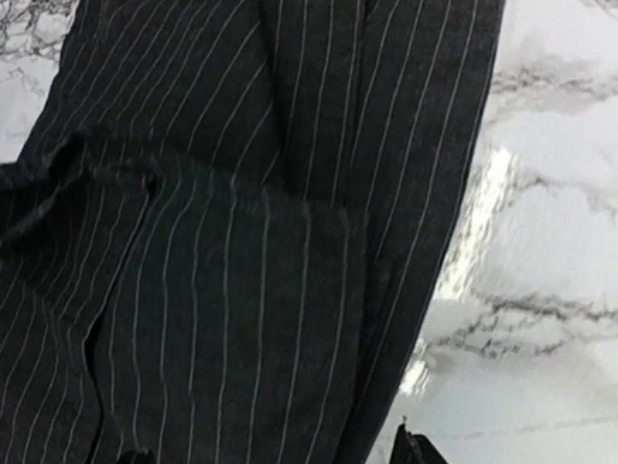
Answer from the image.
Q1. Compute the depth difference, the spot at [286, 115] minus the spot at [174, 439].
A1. 3.0 cm more distance.

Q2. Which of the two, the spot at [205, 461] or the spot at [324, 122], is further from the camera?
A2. I'd go with the spot at [324, 122].

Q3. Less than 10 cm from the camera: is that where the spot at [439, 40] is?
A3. Nope.

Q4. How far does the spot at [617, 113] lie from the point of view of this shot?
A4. It's about 17.5 cm away.

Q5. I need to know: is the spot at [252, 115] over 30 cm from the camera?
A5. Nope.

